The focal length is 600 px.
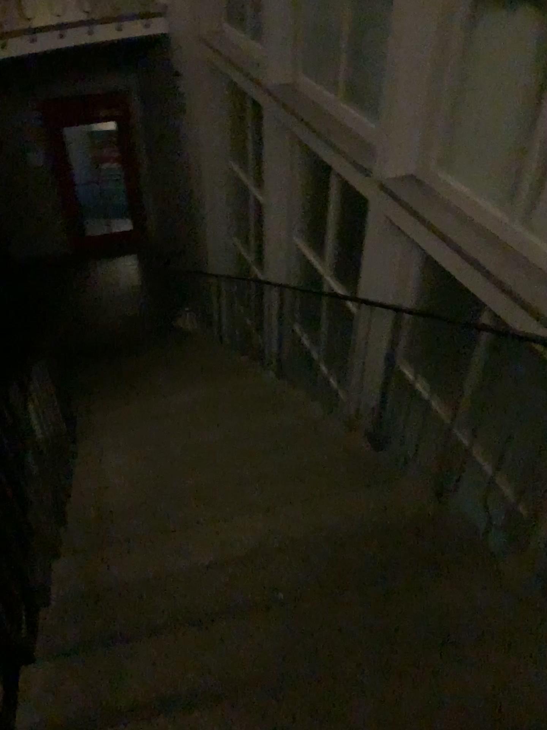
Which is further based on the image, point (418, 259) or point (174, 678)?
point (418, 259)

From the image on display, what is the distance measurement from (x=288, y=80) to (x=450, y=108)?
178 centimetres

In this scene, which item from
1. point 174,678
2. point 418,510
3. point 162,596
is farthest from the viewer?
point 418,510

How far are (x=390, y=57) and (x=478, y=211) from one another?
832mm

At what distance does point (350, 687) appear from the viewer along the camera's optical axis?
1575 millimetres

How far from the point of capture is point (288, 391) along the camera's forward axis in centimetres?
460

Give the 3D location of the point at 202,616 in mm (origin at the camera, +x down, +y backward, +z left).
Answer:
(851, -1986, 231)

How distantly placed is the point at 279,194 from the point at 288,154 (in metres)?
0.34

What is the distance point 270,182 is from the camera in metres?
4.86

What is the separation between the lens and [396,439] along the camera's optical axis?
3074 mm

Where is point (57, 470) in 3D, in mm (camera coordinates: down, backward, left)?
(453, -2416, 863)

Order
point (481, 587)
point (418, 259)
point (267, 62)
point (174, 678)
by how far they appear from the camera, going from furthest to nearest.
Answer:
point (267, 62) > point (418, 259) > point (481, 587) > point (174, 678)

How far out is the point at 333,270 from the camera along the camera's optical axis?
4.34 m

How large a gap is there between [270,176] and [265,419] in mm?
2047

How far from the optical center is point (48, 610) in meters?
2.06

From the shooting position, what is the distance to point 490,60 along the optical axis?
247 centimetres

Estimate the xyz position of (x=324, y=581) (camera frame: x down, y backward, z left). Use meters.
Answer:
(0.77, -2.06, -0.18)

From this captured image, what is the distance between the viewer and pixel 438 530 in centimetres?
239

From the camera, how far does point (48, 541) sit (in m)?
2.47

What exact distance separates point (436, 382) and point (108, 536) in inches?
81.9

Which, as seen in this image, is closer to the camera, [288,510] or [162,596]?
[162,596]

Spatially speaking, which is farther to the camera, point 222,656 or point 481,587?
point 481,587

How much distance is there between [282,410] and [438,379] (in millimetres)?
1093
